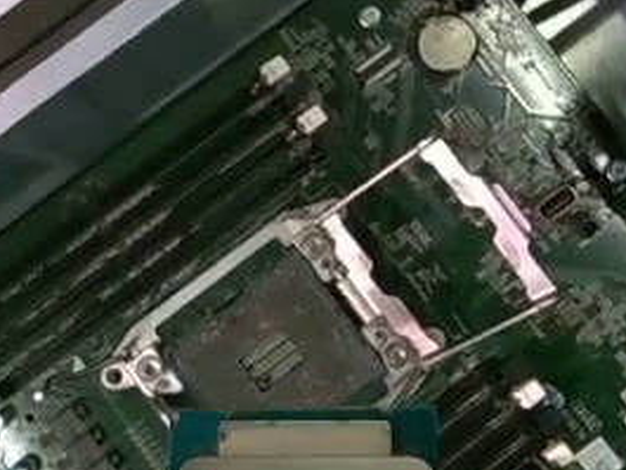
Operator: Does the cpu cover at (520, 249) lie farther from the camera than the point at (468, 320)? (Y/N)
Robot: N.
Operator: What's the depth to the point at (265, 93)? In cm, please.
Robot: Looking through the camera, the point at (265, 93) is about 31.9 cm away.
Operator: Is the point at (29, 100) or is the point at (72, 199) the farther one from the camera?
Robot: Comparing the point at (29, 100) with the point at (72, 199), the object at greater depth is the point at (72, 199).
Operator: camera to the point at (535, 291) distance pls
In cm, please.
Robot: The point at (535, 291) is at a depth of 28.5 cm.
